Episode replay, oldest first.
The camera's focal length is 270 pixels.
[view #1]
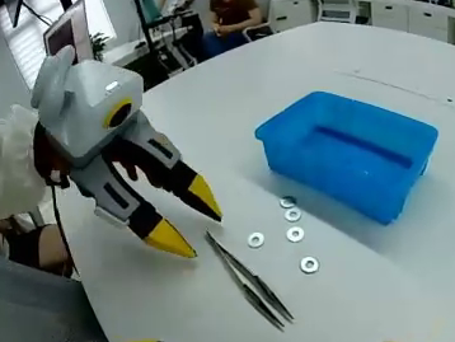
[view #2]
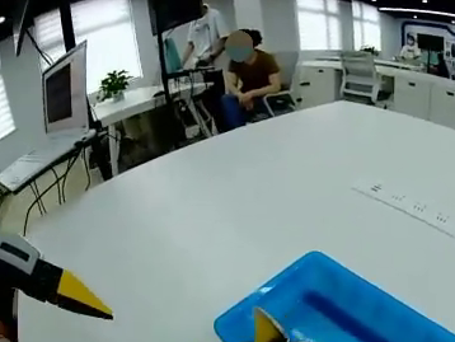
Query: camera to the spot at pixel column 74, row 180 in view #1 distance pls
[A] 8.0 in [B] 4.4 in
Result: [A] 8.0 in
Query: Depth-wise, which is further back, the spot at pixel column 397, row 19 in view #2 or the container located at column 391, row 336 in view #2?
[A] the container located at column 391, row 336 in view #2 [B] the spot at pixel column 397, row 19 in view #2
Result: [B] the spot at pixel column 397, row 19 in view #2
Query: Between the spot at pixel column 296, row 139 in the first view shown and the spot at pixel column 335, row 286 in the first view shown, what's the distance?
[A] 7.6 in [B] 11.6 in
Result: [A] 7.6 in
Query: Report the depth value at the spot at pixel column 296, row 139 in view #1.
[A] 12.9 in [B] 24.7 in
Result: [A] 12.9 in
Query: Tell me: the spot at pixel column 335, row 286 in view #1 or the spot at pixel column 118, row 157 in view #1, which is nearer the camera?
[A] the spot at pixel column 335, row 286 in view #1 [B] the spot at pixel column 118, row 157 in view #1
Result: [A] the spot at pixel column 335, row 286 in view #1
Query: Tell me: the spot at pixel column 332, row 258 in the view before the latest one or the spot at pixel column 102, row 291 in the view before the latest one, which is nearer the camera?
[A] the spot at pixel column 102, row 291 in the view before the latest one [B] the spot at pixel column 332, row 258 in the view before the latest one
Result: [B] the spot at pixel column 332, row 258 in the view before the latest one
